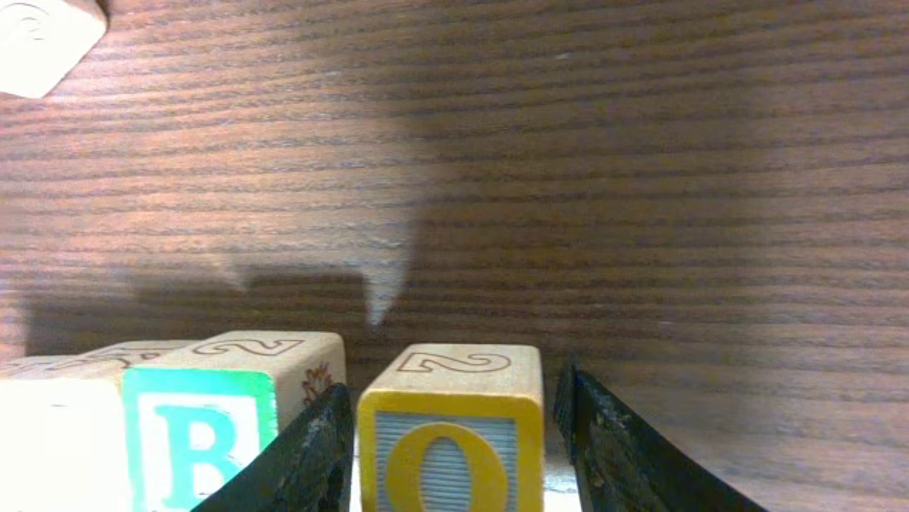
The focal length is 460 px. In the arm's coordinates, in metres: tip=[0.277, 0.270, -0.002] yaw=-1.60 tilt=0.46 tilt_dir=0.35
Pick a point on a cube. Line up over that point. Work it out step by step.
Cube: at (51, 29)
Going straight down, the gripper lands at: (449, 423)
Gap right in the image ≈ -0.090 m
Gap up in the image ≈ 0.085 m
Image right, in the arm's axes = (cos(yaw), sin(yaw)) = (cos(-1.60), sin(-1.60)) = (-0.029, -1.000)
Image up, in the arm's axes = (-sin(yaw), cos(yaw)) = (1.000, -0.029)
Move = gap right · image right + gap up · image up = -0.090 · (-0.029, -1.000) + 0.085 · (1.000, -0.029) = (0.088, 0.088) m
Target = tip + move = (0.277, 0.270) + (0.088, 0.088) = (0.365, 0.358) m
Distance to move = √(0.088² + 0.088²) = 0.124 m
Lined up before the move (within 0.02 m)? 0.124 ≥ 0.02, so no
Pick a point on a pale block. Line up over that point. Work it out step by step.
Pale block: at (61, 400)
Going straight down, the gripper lands at: (449, 423)
Gap right in the image ≈ -0.067 m
Gap up in the image ≈ 0.008 m
Image right, in the arm's axes = (cos(yaw), sin(yaw)) = (cos(-1.60), sin(-1.60)) = (-0.029, -1.000)
Image up, in the arm's axes = (-sin(yaw), cos(yaw)) = (1.000, -0.029)
Move = gap right · image right + gap up · image up = -0.067 · (-0.029, -1.000) + 0.008 · (1.000, -0.029) = (0.010, 0.067) m
Target = tip + move = (0.277, 0.270) + (0.010, 0.067) = (0.287, 0.337) m
Distance to move = √(0.010² + 0.067²) = 0.068 m
Lined up before the move (within 0.02 m)? 0.068 ≥ 0.02, so no
